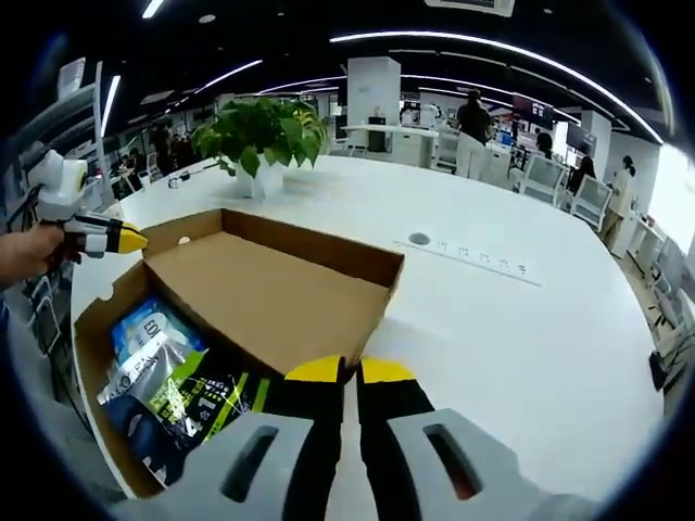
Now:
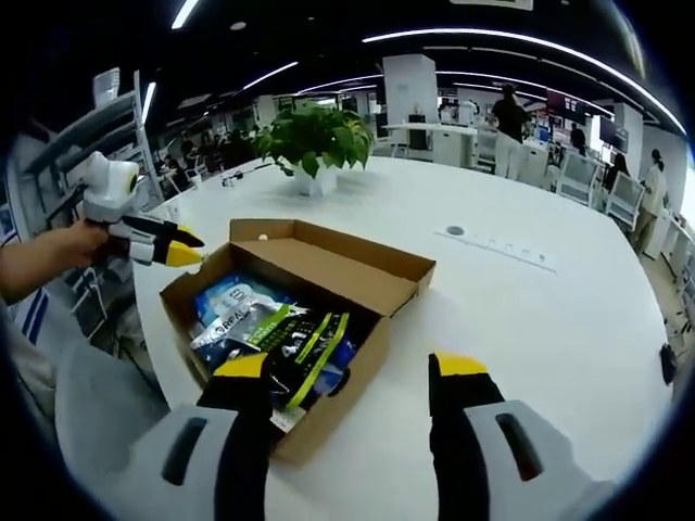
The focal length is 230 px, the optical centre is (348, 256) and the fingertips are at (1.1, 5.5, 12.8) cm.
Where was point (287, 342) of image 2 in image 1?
[192, 413]
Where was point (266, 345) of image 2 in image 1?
[168, 415]
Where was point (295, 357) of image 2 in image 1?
[201, 439]
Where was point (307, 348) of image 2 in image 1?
[218, 424]
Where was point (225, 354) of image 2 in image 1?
[128, 417]
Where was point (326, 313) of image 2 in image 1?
[241, 372]
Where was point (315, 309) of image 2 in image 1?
[228, 364]
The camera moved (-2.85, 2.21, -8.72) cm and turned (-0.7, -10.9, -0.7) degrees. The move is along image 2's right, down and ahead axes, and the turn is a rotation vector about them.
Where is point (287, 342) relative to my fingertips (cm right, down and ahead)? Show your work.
Same point in image 1: (192, 413)
Lens distortion: too large to triangulate
Depth by eye ≈ 21.3 cm
Right of the camera ≈ -6.2 cm
Down from the camera ≈ 8.7 cm
Offset = (right, down, depth) - fingertips = (-6.2, 8.7, 21.3) - (1.1, 5.5, 12.8) = (-7.3, 3.2, 8.5) cm
If I closed now, would that point be between the fingertips? no
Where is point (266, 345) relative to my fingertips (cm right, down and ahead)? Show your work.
Same point in image 1: (168, 415)
Lens distortion: too large to triangulate
Depth by eye ≈ 20.7 cm
Right of the camera ≈ -8.2 cm
Down from the camera ≈ 8.9 cm
Offset = (right, down, depth) - fingertips = (-8.2, 8.9, 20.7) - (1.1, 5.5, 12.8) = (-9.3, 3.4, 7.9) cm
If I closed now, would that point be between the fingertips? no
